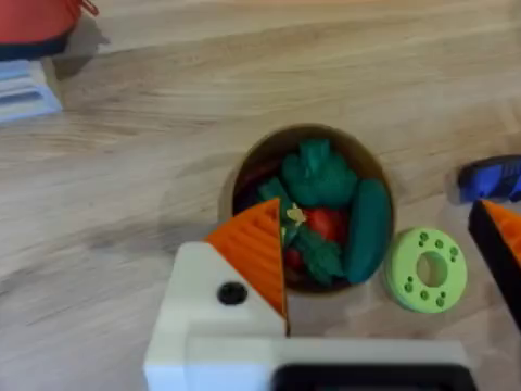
depth to the bucket at <314, 163> = 12.6 inches
range the vegetable at <370, 229> to the bucket at <314, 163> = 2.7 inches
required jaw opening for the vegetable at <370, 229> = 1.3 inches
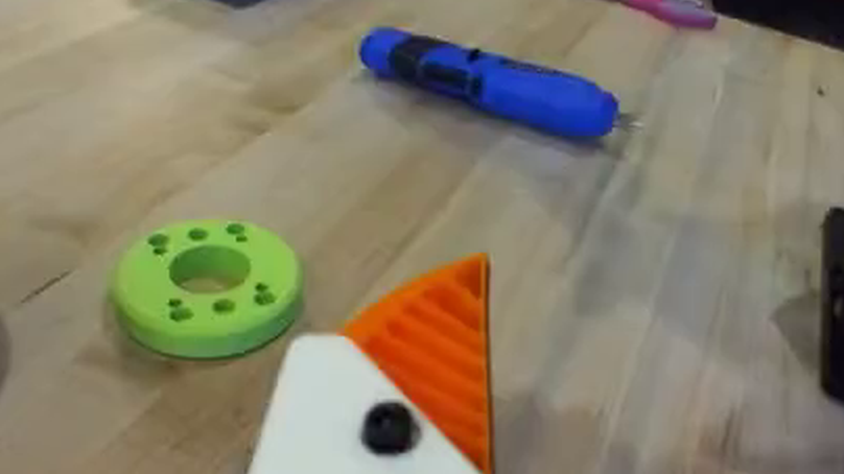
depth to the screwdriver at <485, 78> = 22.7 inches
required jaw opening for the screwdriver at <485, 78> = 1.7 inches
